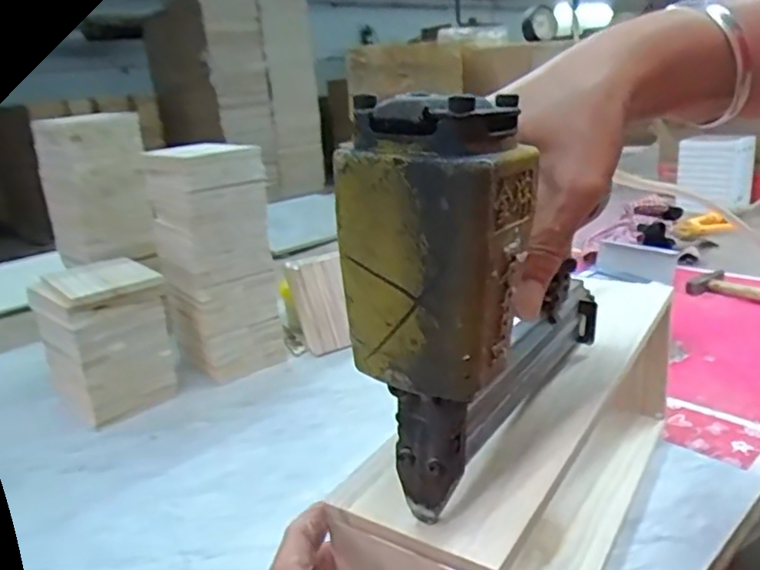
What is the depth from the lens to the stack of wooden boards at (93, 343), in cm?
63.8
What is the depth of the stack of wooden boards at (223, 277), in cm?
69.7
